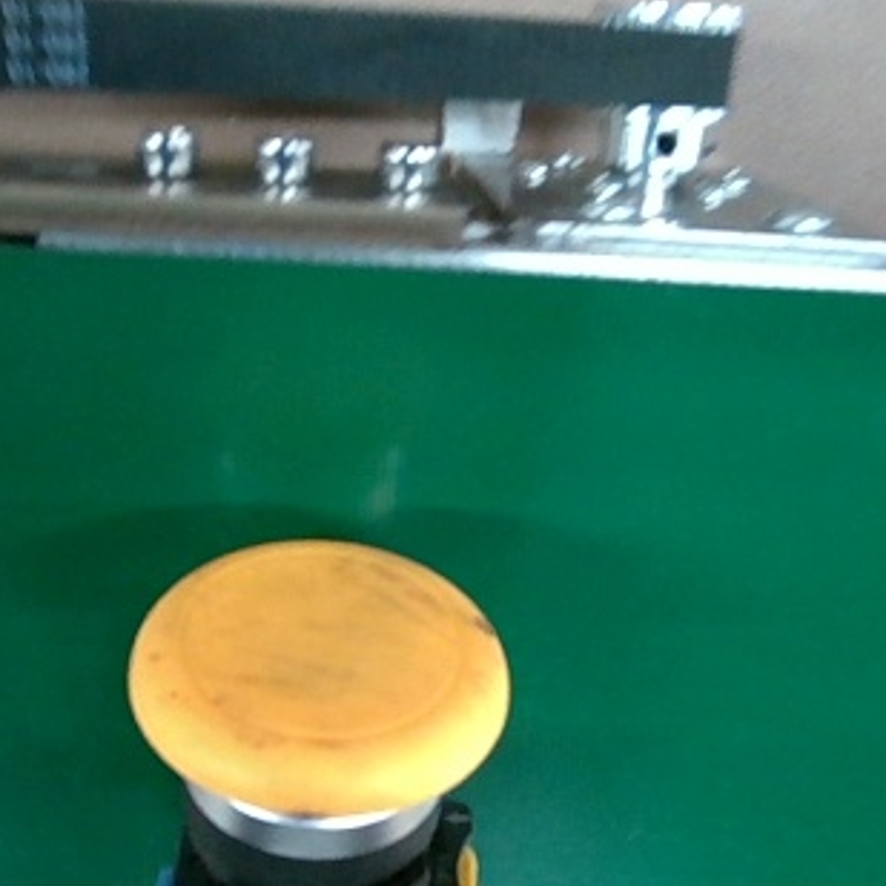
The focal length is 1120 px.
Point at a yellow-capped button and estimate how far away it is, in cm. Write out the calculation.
Pixel: (311, 675)
Edges: (130, 678), (506, 678)
Span in the image = 506 - 130 = 376 px
True span ≈ 3.8 cm
Distance = focal length · true span / span in the image = 1120 · 3.8 / 376 = 11.3 cm
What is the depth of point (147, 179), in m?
0.132
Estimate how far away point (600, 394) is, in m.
0.138
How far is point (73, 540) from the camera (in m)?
0.146
